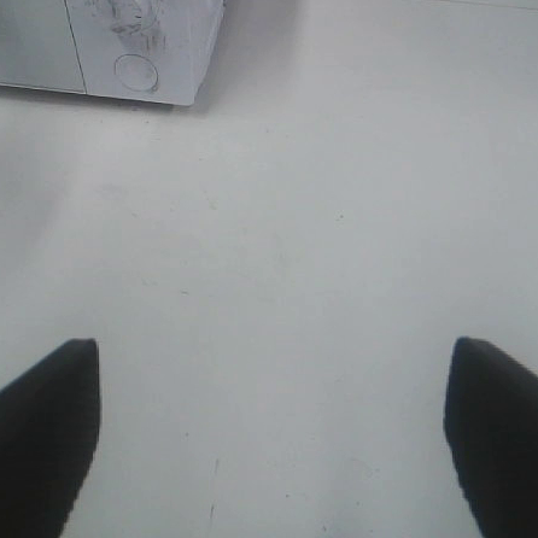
Before I do anything, I need to know how wide the round button located at [135, 70] is. In centimeters, please.
3.5 cm
How far from the camera would you say the round button located at [135, 70] is in centimeters?
49.3 cm
